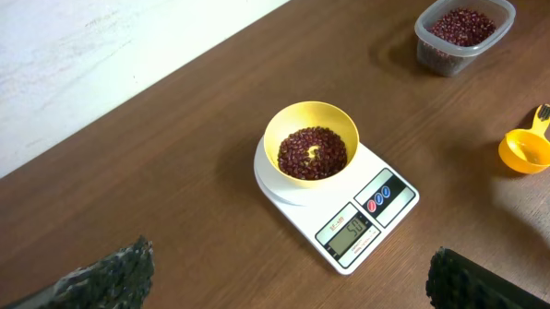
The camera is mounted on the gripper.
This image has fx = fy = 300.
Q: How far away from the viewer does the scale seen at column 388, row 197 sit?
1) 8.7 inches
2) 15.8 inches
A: 2
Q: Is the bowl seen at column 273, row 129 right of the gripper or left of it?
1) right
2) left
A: 2
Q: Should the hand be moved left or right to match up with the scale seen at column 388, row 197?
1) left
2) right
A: 2
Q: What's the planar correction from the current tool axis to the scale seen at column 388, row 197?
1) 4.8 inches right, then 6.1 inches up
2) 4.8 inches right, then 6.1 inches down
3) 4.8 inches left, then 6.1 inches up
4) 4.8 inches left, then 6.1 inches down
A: 2
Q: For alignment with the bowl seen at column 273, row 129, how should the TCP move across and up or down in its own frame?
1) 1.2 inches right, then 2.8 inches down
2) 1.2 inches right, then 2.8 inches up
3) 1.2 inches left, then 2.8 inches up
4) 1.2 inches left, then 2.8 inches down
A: 4
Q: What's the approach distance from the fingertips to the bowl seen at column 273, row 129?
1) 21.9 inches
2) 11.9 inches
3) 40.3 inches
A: 2
